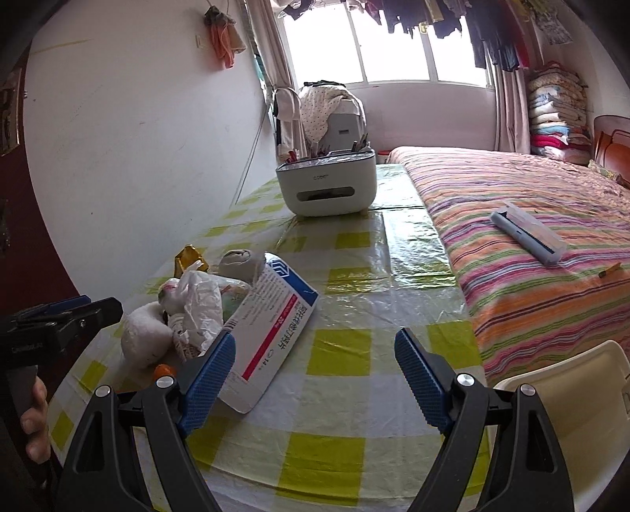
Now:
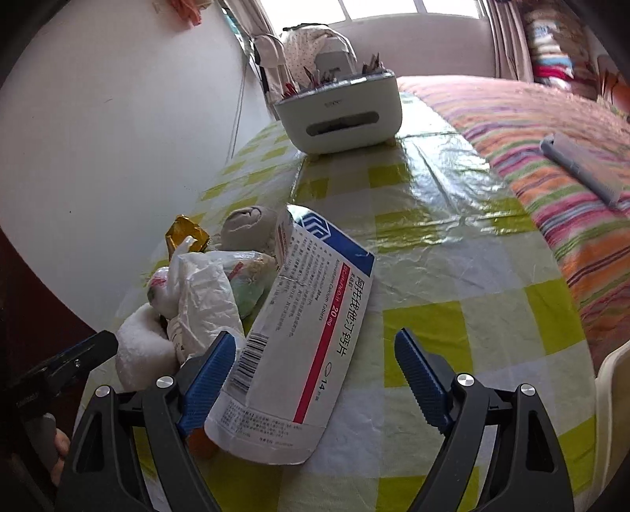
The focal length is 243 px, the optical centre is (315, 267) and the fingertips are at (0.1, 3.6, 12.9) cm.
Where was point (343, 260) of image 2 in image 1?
[293, 292]
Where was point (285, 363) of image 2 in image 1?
[243, 339]
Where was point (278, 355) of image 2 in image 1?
[240, 333]
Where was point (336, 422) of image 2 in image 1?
[271, 391]
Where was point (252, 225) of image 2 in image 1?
[242, 263]
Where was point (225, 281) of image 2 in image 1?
[218, 293]
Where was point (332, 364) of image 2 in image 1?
[273, 351]
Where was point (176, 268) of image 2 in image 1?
[186, 278]
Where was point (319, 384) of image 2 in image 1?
[263, 360]
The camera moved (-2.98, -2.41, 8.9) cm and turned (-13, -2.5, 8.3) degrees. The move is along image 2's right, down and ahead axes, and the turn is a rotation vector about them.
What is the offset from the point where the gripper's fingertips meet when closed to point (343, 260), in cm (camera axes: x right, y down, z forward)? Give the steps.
Same point in image 1: (293, 292)
Lens distortion: small
With the camera's turn undone = (293, 292) rotated by (13, 2.5, -8.3) degrees = (303, 239)
Parallax in x = 303 - 343 = -40 px
Pixels from centre = 303 - 315 = -12 px
Depth = (focal length * move right - pixels from centre * move ahead) / parallax = (243 * (-2.98) - (-12) * 8.9) / (-40) = (-724.14 - (-106.8)) / (-40) = -617.34 / (-40) = 15.4 cm
Right of the camera = (x - centre x) * depth / focal length = (343 - 315) * 15.4 / 243 = 1.8 cm
Down from the camera = (y - centre y) * depth / focal length = (260 - 267) * 15.4 / 243 = -0.4 cm
Offset = (right, down, depth) - fingertips = (1.8, -0.4, 15.4) - (0.1, 3.6, 12.9) = (1.7, -4.0, 2.5) cm
If I closed now, would that point be between the fingertips? no
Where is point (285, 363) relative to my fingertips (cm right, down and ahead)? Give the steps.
Same point in image 1: (243, 339)
Lens distortion: small
With the camera's turn undone = (243, 339) rotated by (13, 2.5, -8.3) degrees = (264, 290)
Parallax in y = 290 - 363 = -73 px
Pixels from centre = 290 - 267 = 23 px
Depth = (focal length * move down - pixels from centre * move ahead) / parallax = (243 * (-2.41) - 23 * 8.9) / (-73) = (-585.63 - 204.7) / (-73) = -790.33 / (-73) = 10.8 cm
Right of the camera ≈ -1.4 cm
Down from the camera ≈ 4.5 cm
Offset = (right, down, depth) - fingertips = (-1.4, 4.5, 10.8) - (0.1, 3.6, 12.9) = (-1.5, 0.9, -2.1) cm
If I closed now, would that point be between the fingertips? yes
